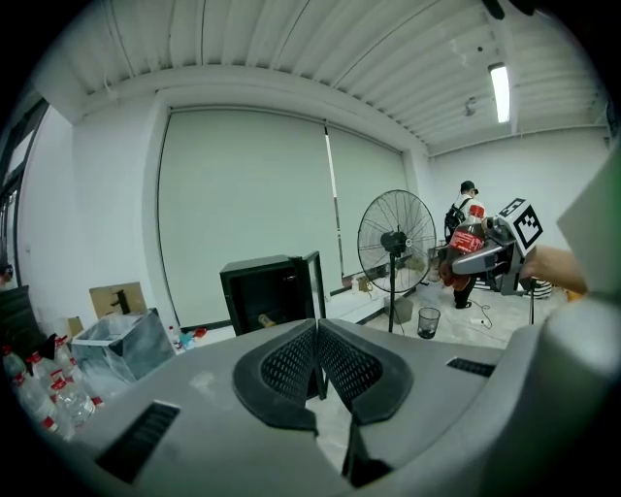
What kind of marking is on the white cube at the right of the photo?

A black-and-white square marker pattern

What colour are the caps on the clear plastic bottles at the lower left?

Red

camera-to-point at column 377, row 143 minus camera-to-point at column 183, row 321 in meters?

1.0

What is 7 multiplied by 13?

91

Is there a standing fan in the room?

Yes

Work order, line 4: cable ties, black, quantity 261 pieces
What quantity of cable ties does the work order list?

261 pieces

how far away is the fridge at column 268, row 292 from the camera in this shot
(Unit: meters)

0.9

